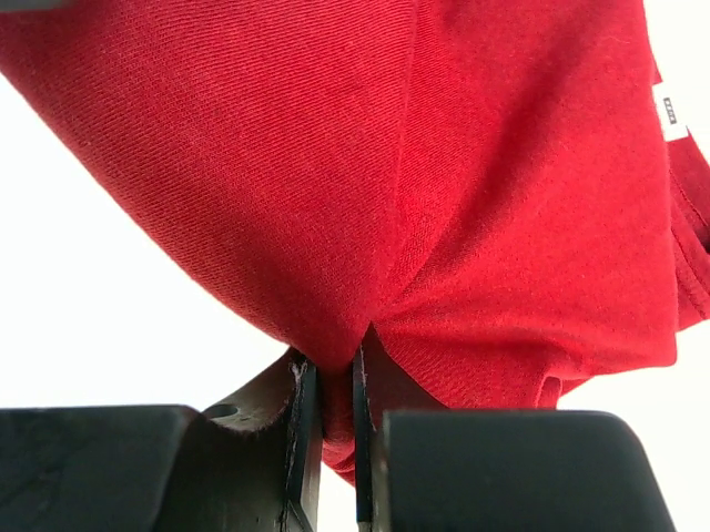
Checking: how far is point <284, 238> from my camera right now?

Approx. 10.4 centimeters

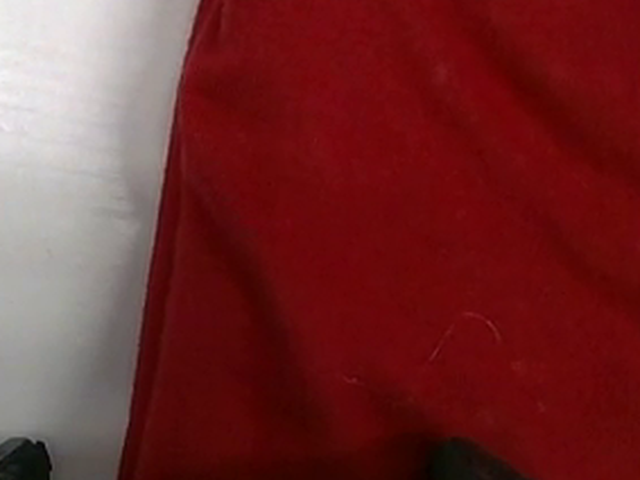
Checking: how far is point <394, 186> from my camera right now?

Approx. 15.8 centimeters

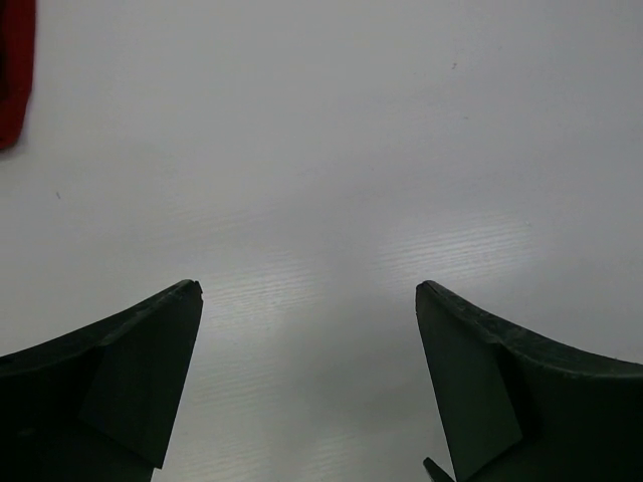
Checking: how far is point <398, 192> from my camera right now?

Approx. 33.2 centimeters

